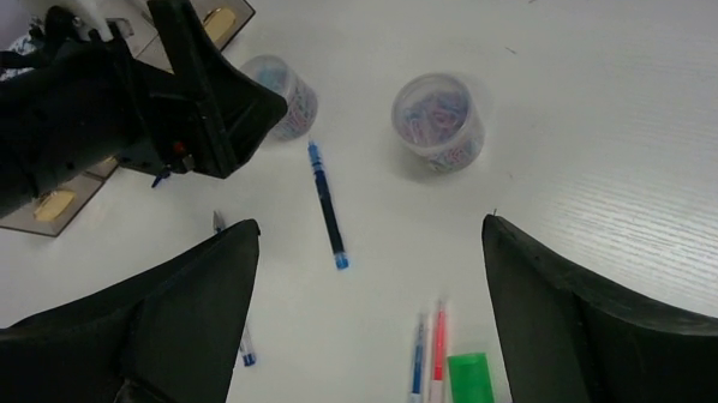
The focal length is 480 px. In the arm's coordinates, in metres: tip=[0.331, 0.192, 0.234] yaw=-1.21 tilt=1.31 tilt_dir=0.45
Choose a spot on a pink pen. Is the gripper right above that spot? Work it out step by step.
Pink pen: at (438, 355)
Spot straight below the gripper: (478, 311)
Gap right in the image ~ -0.029 m
Gap up in the image ~ -0.028 m
Image right, in the arm's axes = (cos(yaw), sin(yaw)) = (cos(-1.21), sin(-1.21)) = (0.353, -0.936)
Image up, in the arm's axes = (-sin(yaw), cos(yaw)) = (0.936, 0.353)
Move = gap right * image right + gap up * image up = -0.029 * (0.353, -0.936) + (-0.028) * (0.936, 0.353) = (-0.036, 0.017) m
Goal = tip + move = (0.331, 0.192) + (-0.036, 0.017) = (0.295, 0.209) m
Distance to move = sqrt((-0.036)**2 + 0.017**2) = 0.040 m
Lined up (within 0.02 m)? 0.040 >= 0.02, so no
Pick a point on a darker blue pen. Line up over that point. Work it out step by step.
Darker blue pen: at (337, 245)
Spot straight below the gripper: (478, 311)
Gap right in the image ~ -0.104 m
Gap up in the image ~ 0.055 m
Image right, in the arm's axes = (cos(yaw), sin(yaw)) = (cos(-1.21), sin(-1.21)) = (0.353, -0.936)
Image up, in the arm's axes = (-sin(yaw), cos(yaw)) = (0.936, 0.353)
Move = gap right * image right + gap up * image up = -0.104 * (0.353, -0.936) + 0.055 * (0.936, 0.353) = (0.015, 0.117) m
Goal = tip + move = (0.331, 0.192) + (0.015, 0.117) = (0.346, 0.309) m
Distance to move = sqrt(0.015**2 + 0.117**2) = 0.118 m
Lined up before the move (within 0.02 m)? 0.118 >= 0.02, so no
